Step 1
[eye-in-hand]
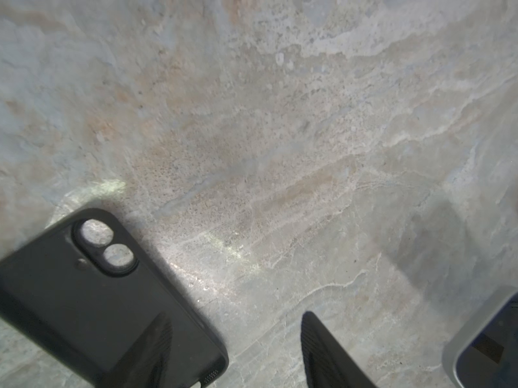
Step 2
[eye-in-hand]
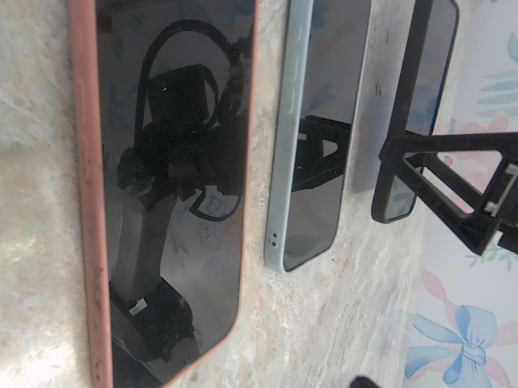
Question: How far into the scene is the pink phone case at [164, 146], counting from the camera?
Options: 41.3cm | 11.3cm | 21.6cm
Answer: 11.3cm

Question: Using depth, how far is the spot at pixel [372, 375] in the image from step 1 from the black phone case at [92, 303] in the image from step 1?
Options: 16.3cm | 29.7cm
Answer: 29.7cm

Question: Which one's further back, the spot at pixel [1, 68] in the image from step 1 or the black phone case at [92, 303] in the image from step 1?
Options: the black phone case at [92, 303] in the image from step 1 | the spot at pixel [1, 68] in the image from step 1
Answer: the black phone case at [92, 303] in the image from step 1

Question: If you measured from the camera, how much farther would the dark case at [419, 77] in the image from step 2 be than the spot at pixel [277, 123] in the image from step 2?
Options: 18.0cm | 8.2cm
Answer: 8.2cm

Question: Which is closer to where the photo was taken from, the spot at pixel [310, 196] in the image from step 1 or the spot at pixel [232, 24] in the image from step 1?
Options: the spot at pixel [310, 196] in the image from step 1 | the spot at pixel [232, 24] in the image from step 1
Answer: the spot at pixel [232, 24] in the image from step 1

